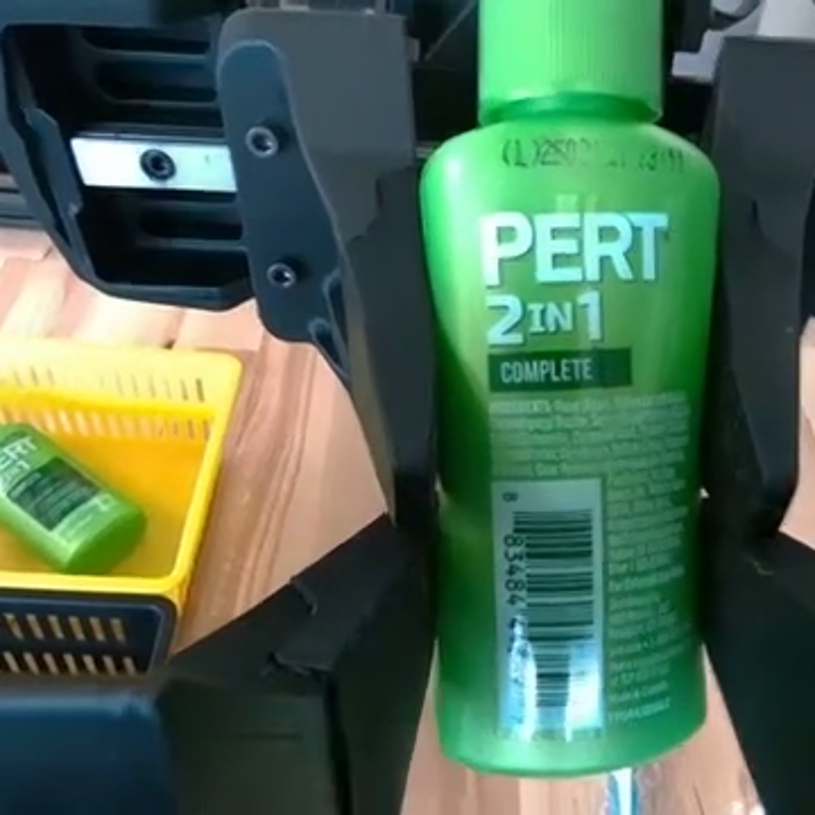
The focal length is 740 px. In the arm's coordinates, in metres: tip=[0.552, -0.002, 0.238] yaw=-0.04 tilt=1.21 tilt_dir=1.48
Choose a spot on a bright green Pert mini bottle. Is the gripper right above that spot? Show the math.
Bright green Pert mini bottle: at (567, 431)
Going straight down, the gripper lands at: (565, 542)
Offset right in the image: about -0.007 m
Offset up in the image: about -0.010 m (measured in the arm's xy plane; from this camera angle, the point appears above the landing spot)
Image right, in the arm's axes = (cos(yaw), sin(yaw)) = (cos(-0.04), sin(-0.04)) = (0.999, -0.040)
Image up, in the arm's axes = (-sin(yaw), cos(yaw)) = (0.040, 0.999)
Move = offset right * image right + offset up * image up = -0.007 * (0.999, -0.040) + (-0.010) * (0.040, 0.999) = (-0.007, -0.010) m
Target = tip + move = (0.552, -0.002) + (-0.007, -0.010) = (0.545, -0.012) m
Distance to move = sqrt((-0.007)^2 + (-0.010)^2) = 0.012 m
Lined up (within 0.02 m)? 0.012 < 0.02, so yes
